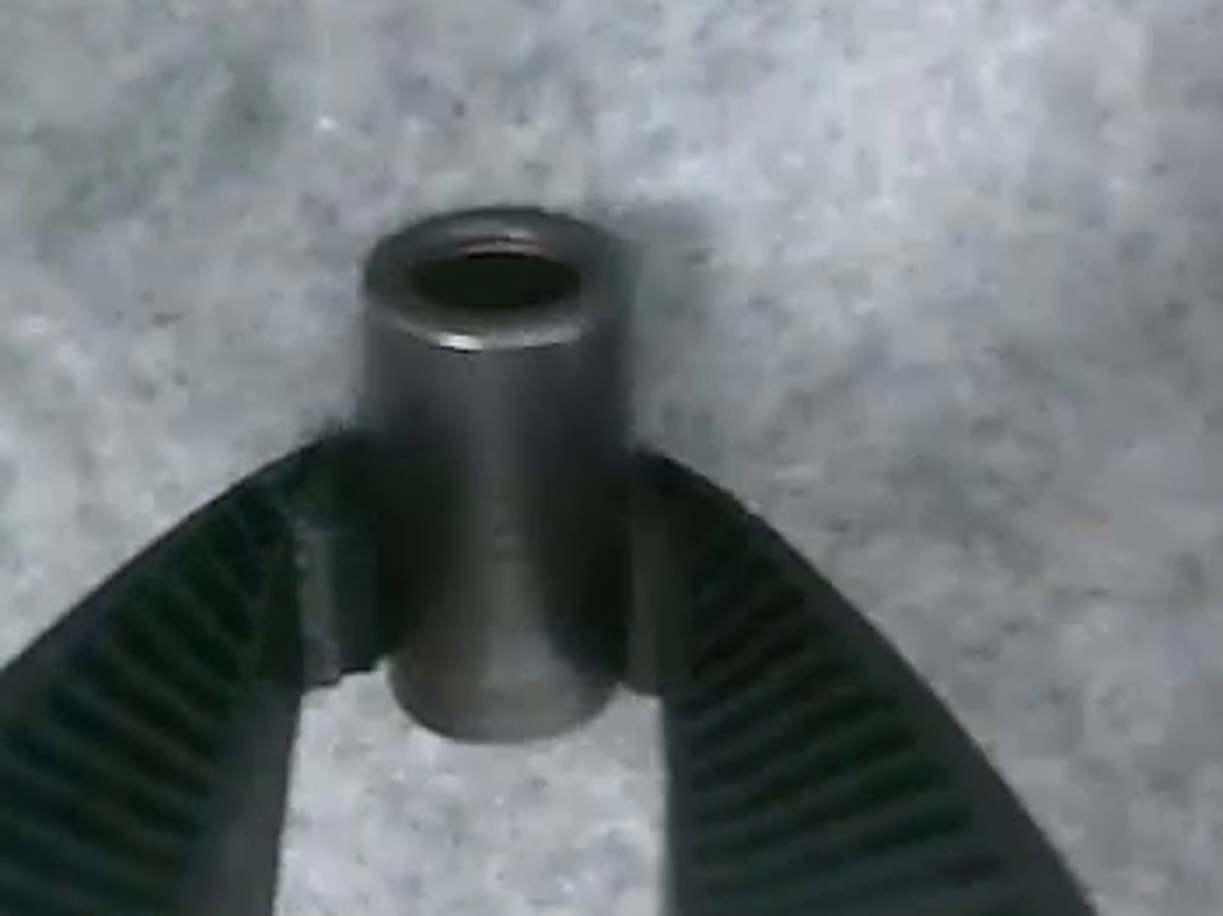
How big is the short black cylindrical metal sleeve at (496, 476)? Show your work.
Physical size ≈ 3.9 cm
Edge pixels: (496, 208), (496, 739)
Size in the image = 739 - 208 = 531 px
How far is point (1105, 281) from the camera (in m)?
0.110
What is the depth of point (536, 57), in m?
0.103
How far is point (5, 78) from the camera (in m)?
0.104
